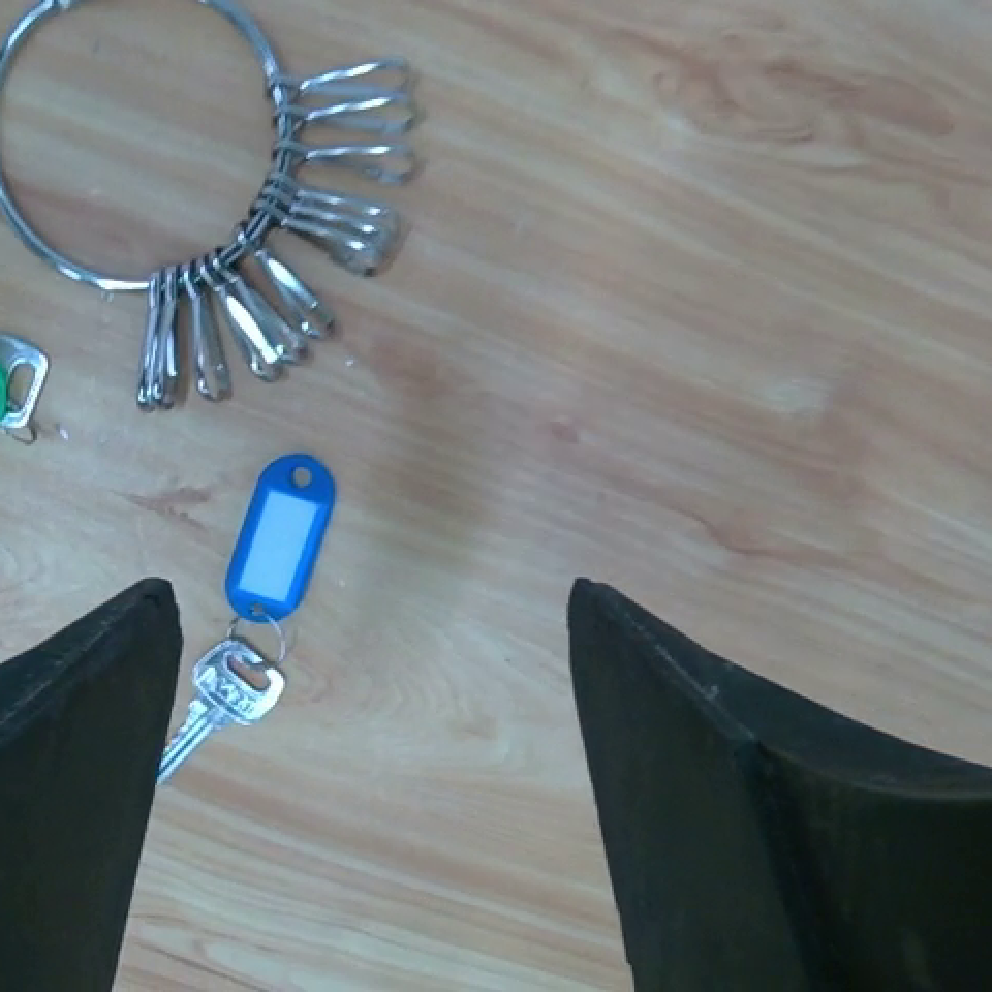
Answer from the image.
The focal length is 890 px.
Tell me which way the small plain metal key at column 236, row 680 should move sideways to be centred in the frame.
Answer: Right.
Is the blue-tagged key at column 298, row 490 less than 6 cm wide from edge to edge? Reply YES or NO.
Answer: YES.
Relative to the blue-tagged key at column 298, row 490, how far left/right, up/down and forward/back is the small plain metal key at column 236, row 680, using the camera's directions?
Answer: 1.9 cm to the left, 5.5 cm down, 0.9 cm forward.
